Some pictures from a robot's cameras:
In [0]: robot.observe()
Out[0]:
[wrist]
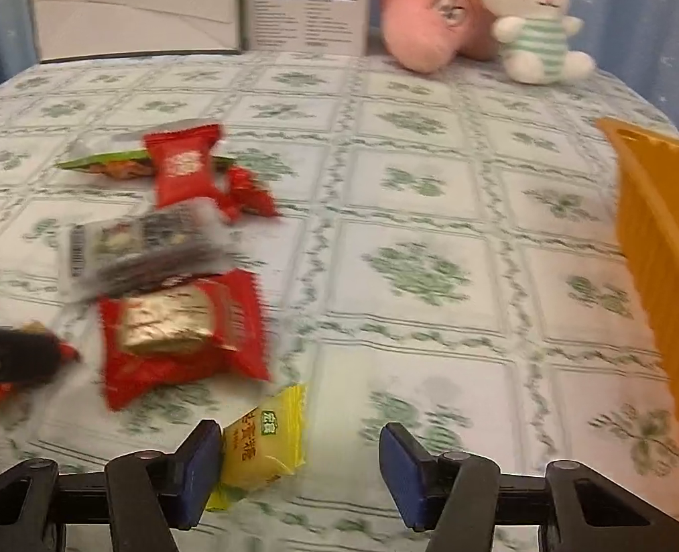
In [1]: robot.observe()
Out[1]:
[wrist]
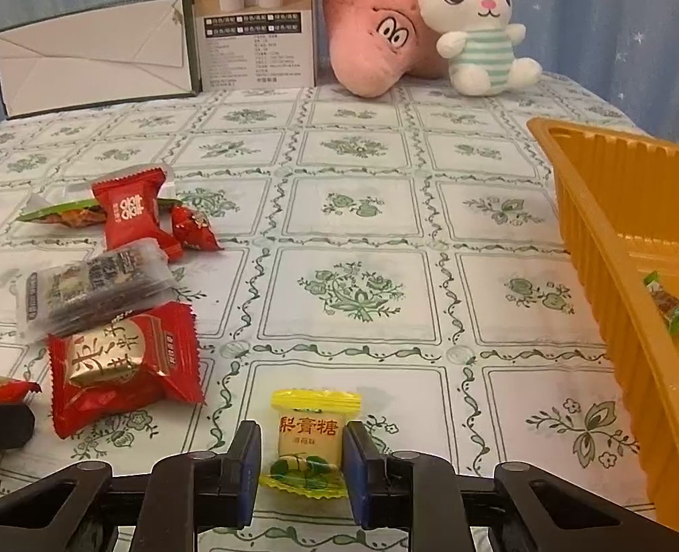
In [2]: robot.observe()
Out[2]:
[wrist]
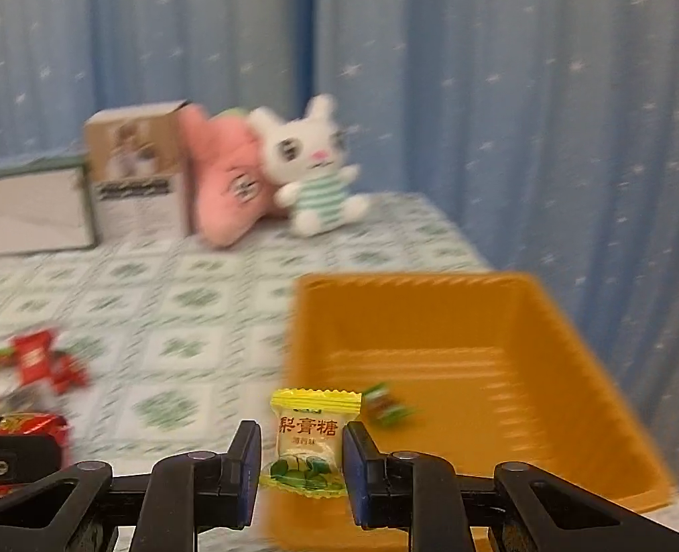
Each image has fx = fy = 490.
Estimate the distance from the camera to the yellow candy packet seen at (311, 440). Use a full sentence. The yellow candy packet seen at (311, 440) is at a depth of 13.2 centimeters.
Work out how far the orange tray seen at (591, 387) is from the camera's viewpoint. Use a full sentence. The z-distance from the camera to the orange tray seen at (591, 387) is 29.4 centimeters.
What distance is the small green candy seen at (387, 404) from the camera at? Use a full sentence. Relative to the camera, the small green candy seen at (387, 404) sits at a depth of 35.1 centimeters.
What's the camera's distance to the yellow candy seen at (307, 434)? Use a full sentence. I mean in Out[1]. The yellow candy seen at (307, 434) appears at a camera distance of 13.3 centimeters.
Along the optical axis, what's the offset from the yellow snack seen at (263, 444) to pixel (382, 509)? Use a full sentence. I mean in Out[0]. Pixel (382, 509) sits deeper in the scene than the yellow snack seen at (263, 444), by 2.6 centimeters.
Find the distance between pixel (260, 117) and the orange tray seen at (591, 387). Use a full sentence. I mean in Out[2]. distance from pixel (260, 117) to the orange tray seen at (591, 387) is roughly 53.0 centimeters
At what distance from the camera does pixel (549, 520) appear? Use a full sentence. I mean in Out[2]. Relative to the camera, pixel (549, 520) sits at a depth of 6.7 centimeters.
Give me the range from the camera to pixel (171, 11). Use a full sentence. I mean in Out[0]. Pixel (171, 11) lies at roughly 47.5 centimeters from the camera.
